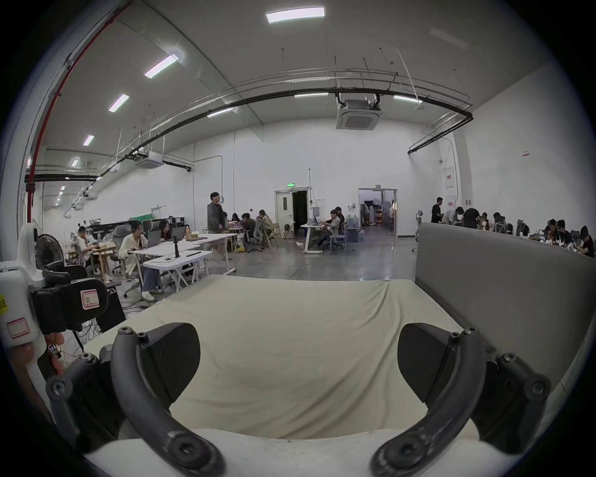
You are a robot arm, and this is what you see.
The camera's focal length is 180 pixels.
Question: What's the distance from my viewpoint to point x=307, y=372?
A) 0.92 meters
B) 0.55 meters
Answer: B)

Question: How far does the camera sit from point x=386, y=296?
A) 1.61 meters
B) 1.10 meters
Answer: B)

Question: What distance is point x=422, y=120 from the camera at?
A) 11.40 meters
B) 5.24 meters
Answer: B)

